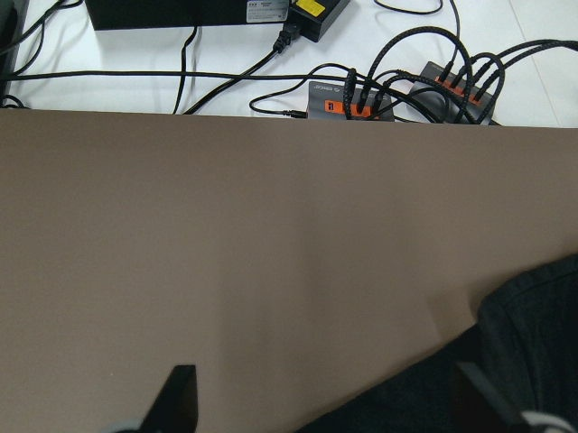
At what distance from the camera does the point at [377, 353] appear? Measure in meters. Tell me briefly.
Seen from the camera, the point at [377, 353] lies at a depth of 0.293 m.
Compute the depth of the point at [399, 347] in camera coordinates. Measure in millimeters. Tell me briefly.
The point at [399, 347] lies at roughly 297 mm from the camera.
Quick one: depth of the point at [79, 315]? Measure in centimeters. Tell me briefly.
From the viewpoint of this photo, the point at [79, 315] is 27.9 cm away.
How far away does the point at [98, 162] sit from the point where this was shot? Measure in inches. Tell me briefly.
The estimated depth of the point at [98, 162] from the camera is 13.1 in.
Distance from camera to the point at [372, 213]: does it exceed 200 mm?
yep
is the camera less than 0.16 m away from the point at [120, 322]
nope
